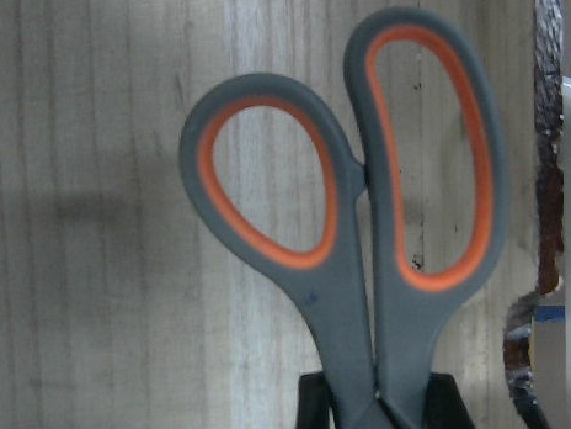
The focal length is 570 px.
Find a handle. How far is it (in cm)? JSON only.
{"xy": [414, 301], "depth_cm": 14.3}
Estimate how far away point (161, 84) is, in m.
0.205
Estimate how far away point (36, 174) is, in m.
0.200
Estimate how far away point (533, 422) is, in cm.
16.9
